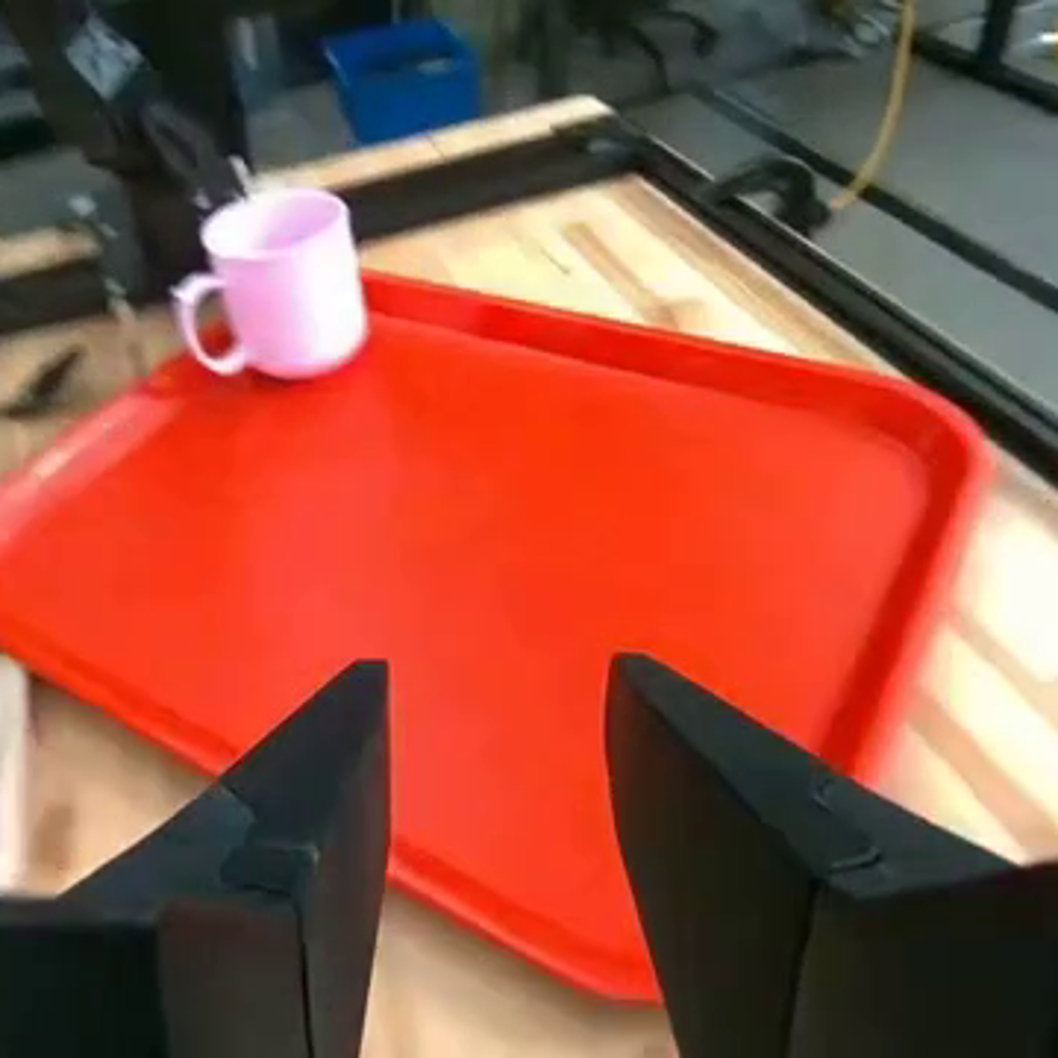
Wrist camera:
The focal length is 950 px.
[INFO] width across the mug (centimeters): 10.9
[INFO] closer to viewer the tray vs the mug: tray
